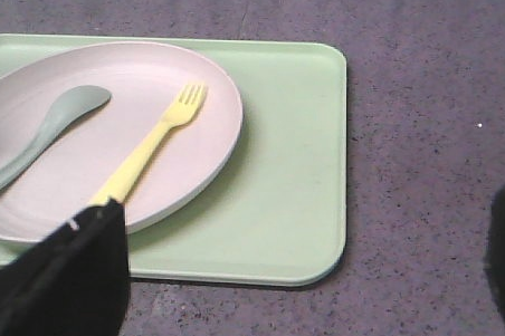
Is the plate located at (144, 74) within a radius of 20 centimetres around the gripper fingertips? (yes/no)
No.

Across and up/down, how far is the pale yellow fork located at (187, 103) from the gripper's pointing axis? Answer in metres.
Left: 0.094 metres / down: 0.104 metres.

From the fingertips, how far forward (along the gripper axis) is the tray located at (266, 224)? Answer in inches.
8.8 inches.

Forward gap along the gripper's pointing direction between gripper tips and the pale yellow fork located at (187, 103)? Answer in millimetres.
336 millimetres.

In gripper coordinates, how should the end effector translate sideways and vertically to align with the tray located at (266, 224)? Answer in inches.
Left: 0.9 inches / down: 5.9 inches.

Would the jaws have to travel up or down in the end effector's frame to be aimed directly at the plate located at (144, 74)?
Down.

